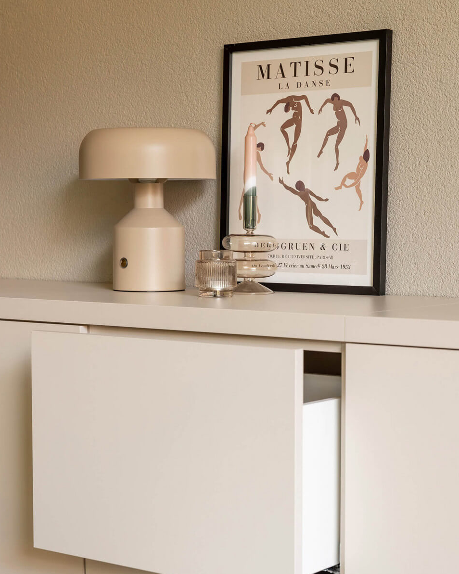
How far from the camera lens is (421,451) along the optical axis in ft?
2.57

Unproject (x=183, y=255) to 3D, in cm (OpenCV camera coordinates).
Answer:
(-7, -5, 116)

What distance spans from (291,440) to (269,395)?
54 mm

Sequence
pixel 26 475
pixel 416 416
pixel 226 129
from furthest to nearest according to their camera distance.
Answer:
pixel 226 129, pixel 26 475, pixel 416 416

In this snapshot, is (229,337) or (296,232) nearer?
(229,337)

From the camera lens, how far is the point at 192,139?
1126 millimetres

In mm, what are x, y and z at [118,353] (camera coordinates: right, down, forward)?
(-137, 82, 881)

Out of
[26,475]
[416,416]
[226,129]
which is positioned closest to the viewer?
[416,416]

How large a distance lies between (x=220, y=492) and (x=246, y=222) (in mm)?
431

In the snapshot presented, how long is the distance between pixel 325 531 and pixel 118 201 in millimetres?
764

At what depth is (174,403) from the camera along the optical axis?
2.78 ft

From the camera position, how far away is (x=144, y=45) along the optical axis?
4.39 feet

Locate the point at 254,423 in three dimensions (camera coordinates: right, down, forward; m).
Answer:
(0.03, 0.15, 0.80)

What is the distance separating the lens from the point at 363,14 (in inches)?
45.0

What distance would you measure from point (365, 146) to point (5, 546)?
0.83m

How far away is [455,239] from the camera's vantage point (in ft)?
3.57

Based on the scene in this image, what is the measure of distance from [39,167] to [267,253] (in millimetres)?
550

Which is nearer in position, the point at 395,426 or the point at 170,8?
the point at 395,426

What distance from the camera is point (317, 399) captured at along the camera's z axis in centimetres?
104

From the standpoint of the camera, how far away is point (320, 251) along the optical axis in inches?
45.8

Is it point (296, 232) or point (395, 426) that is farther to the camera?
point (296, 232)

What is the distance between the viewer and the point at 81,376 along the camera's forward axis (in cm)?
91

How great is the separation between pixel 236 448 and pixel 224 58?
0.72m
